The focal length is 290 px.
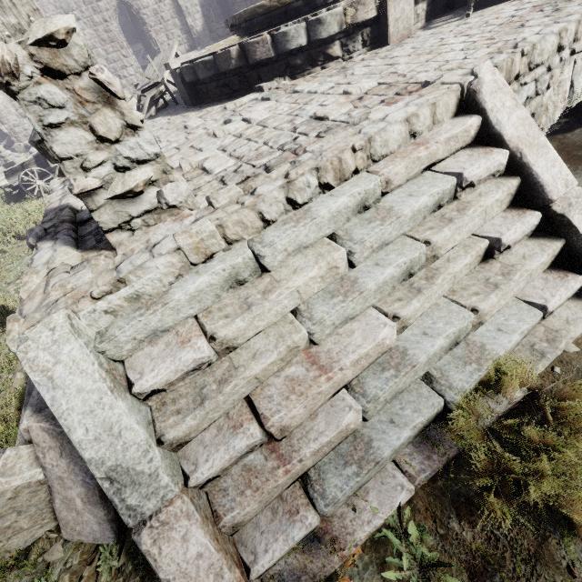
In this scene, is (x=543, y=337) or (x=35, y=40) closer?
(x=35, y=40)

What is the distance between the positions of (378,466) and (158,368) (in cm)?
157

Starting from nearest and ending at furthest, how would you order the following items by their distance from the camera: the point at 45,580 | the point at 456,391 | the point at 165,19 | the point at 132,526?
the point at 132,526, the point at 456,391, the point at 45,580, the point at 165,19

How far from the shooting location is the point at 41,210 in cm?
906

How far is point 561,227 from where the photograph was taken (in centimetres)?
239

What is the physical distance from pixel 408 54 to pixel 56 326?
5203 mm

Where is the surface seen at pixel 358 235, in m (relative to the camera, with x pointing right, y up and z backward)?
(0.49, 0.41, -2.12)

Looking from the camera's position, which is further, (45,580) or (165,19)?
(165,19)

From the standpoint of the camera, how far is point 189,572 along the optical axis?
1.56 m

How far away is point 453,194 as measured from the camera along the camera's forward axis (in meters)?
2.38

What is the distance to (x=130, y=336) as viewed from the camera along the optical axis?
178 centimetres

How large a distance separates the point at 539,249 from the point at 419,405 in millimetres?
1656

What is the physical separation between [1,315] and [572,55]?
27.4 ft

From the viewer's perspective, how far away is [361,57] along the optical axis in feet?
15.9

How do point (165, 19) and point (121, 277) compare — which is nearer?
point (121, 277)

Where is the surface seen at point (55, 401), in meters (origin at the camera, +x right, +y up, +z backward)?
(-1.27, -0.59, -1.56)

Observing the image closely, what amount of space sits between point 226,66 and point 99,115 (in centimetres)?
427

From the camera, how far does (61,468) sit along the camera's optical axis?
82.5 inches

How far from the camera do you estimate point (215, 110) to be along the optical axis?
5.21 metres

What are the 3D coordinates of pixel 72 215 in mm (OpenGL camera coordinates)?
(-2228, 764, -2965)

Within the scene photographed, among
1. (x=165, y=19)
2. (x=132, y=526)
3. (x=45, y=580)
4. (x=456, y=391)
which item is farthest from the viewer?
(x=165, y=19)

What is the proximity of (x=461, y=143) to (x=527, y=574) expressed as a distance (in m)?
2.91

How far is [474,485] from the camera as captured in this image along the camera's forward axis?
5.92 feet
